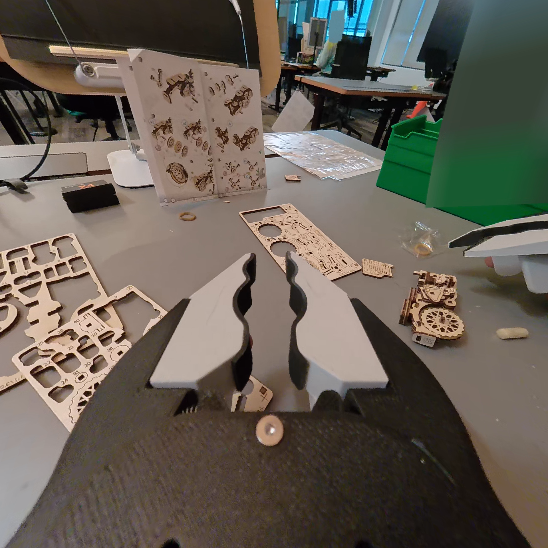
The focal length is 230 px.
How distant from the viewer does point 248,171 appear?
0.373 m

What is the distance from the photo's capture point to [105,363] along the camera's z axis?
17.1 centimetres

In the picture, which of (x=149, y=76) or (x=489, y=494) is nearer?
(x=489, y=494)

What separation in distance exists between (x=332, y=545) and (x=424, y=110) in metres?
3.516

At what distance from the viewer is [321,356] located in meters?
0.071

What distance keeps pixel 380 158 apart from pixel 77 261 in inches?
25.74

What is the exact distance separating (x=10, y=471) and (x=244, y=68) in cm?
46.9

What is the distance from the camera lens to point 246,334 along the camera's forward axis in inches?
3.07

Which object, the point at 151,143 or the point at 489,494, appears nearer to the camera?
the point at 489,494

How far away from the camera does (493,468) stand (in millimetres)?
149

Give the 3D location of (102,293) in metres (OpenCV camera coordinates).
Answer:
(-0.158, 0.018, 0.213)

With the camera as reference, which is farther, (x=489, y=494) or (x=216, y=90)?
(x=216, y=90)

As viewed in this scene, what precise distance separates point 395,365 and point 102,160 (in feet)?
1.808

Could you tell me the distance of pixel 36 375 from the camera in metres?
0.161

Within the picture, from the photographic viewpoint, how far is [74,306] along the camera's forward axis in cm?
20.4

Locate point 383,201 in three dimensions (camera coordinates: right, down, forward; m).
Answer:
(0.196, -0.129, 0.412)

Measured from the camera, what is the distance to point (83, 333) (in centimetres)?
18.1

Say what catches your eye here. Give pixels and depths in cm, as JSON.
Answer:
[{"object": "partly built wooden model", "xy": [431, 308], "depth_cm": 22.1}, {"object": "green bin", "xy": [409, 157], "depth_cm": 39.3}, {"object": "instruction booklet", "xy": [204, 127], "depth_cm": 31.6}, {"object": "grey table", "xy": [271, 348], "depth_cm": 19.4}, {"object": "black box", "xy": [89, 194], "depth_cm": 29.8}]
